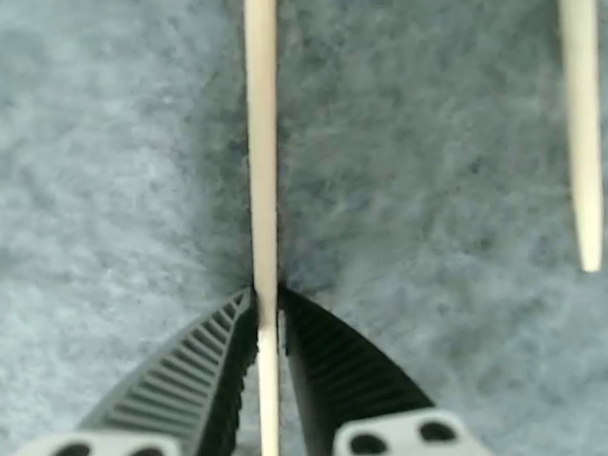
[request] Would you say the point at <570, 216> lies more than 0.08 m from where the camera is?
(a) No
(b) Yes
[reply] b
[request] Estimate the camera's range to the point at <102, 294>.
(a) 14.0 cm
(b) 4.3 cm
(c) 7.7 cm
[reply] a
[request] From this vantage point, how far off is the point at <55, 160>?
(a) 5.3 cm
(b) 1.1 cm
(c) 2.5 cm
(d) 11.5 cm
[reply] d
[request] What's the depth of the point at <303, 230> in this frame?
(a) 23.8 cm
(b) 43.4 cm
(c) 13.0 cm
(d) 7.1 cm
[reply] c
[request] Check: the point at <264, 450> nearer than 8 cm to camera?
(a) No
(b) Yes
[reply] a
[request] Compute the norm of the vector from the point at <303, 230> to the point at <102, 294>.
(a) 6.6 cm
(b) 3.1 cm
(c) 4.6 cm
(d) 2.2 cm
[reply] a
